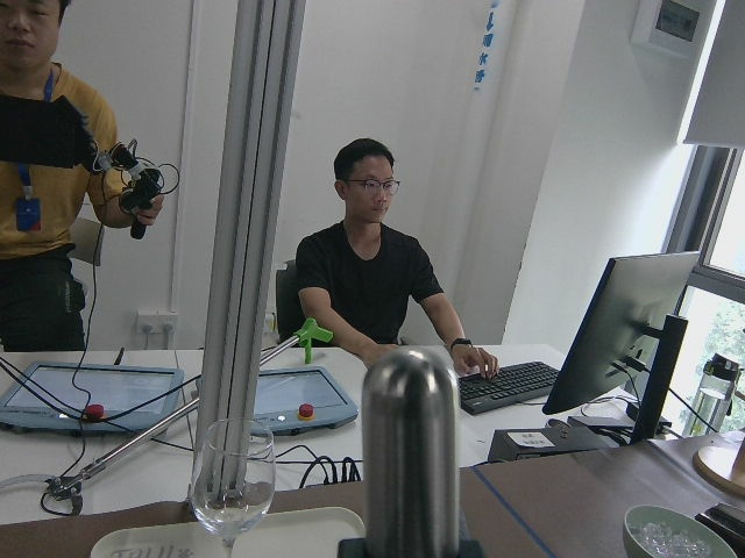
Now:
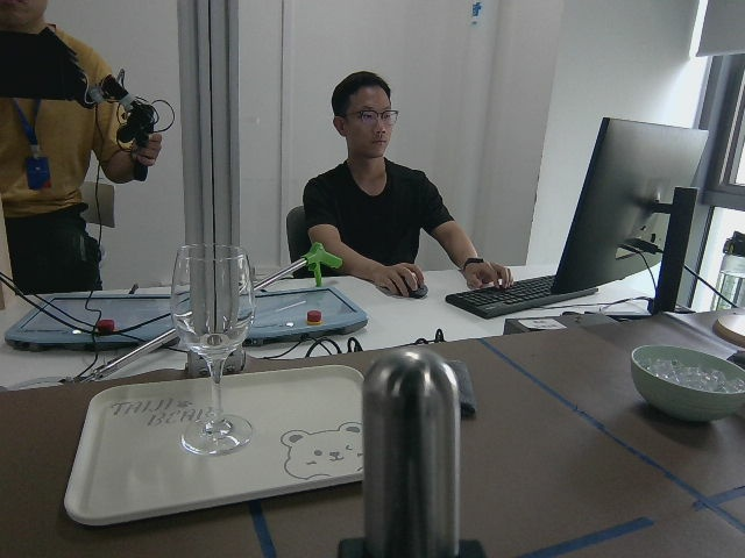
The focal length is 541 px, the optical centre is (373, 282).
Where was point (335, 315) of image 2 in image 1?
[326, 407]
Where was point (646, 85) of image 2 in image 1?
[635, 166]
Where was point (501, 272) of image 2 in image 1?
[487, 359]
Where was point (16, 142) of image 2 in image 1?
[8, 183]
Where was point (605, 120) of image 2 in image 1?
[612, 261]
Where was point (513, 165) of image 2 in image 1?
[502, 230]
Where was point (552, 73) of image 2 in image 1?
[547, 149]
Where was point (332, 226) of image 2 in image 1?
[323, 289]
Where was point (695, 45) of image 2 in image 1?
[683, 133]
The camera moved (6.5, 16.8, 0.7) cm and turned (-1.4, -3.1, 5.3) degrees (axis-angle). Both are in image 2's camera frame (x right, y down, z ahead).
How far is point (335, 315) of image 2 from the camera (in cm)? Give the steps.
Same point in image 1: (326, 407)
Lens distortion: small
Without the rotation = (326, 407) rotated by (1.4, 3.1, -5.3) degrees = (367, 395)
Shift in y = 395 − 315 = 80 px
Pixels from centre = 395 − 282 = 113 px
Depth = (focal length × move down − pixels from centre × move ahead) ÷ shift = (541 × 16.8 − 113 × 0.7) ÷ 80 = (9088.8 − 79.1) ÷ 80 = 9009.7 ÷ 80 = 112.6 cm
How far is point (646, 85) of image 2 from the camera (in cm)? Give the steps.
Same point in image 1: (635, 166)
Lens distortion: small
Without the rotation = (635, 166) rotated by (1.4, 3.1, -5.3) degrees = (661, 123)
Shift in y = 123 − 85 = 38 px
Pixels from centre = 123 − 282 = -159 px
Depth = (focal length × move down − pixels from centre × move ahead) ÷ shift = (541 × 16.8 − (-159) × 0.7) ÷ 38 = (9088.8 − (-111.3)) ÷ 38 = 9200.1 ÷ 38 = 242.1 cm
